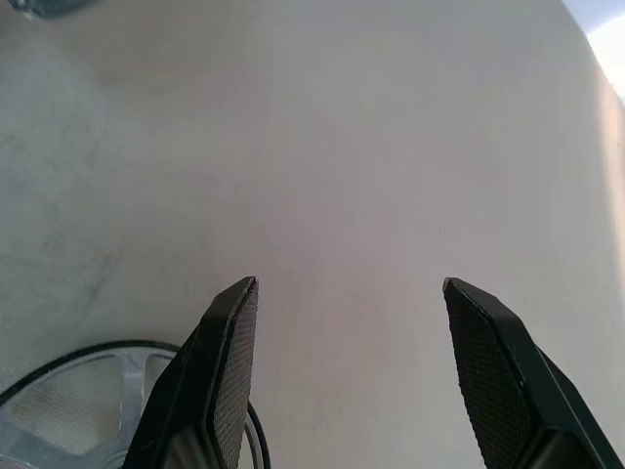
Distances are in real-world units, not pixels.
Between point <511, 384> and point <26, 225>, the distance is 14.7 centimetres.
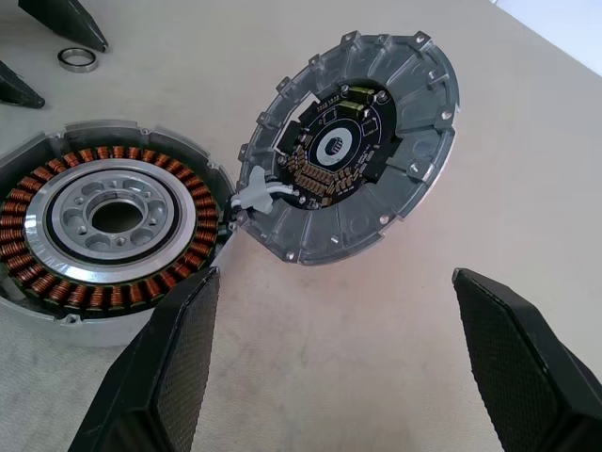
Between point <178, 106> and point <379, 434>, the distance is 20.1 centimetres.
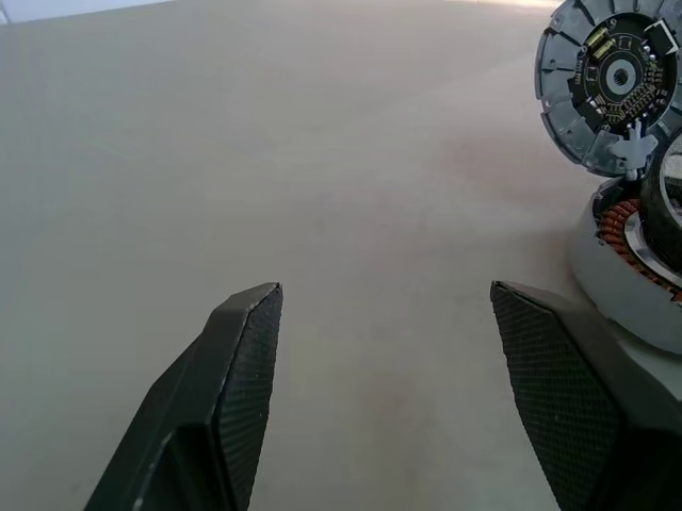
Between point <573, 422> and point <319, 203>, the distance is 17.4 centimetres.
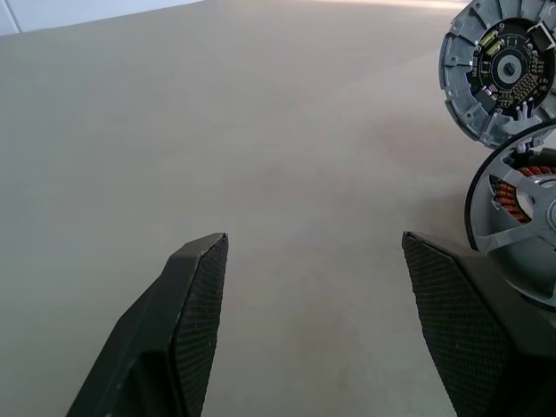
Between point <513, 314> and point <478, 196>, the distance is 13.7 centimetres.
